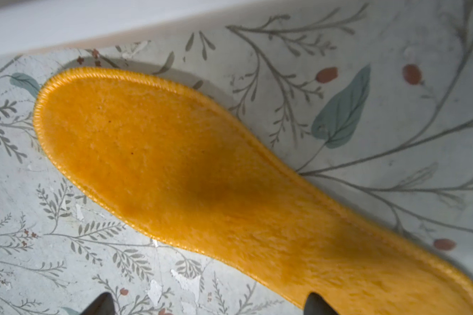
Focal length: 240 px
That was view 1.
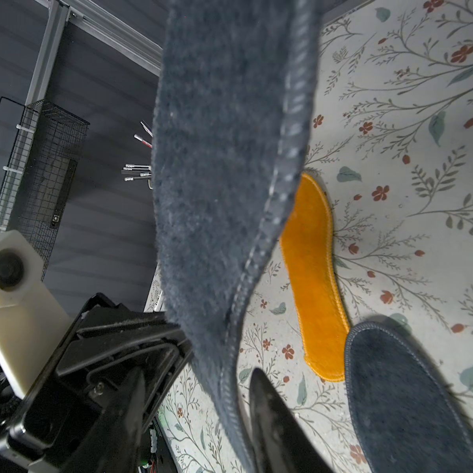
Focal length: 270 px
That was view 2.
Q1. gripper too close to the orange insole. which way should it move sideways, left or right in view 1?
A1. right

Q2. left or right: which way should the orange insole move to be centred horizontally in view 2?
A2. left

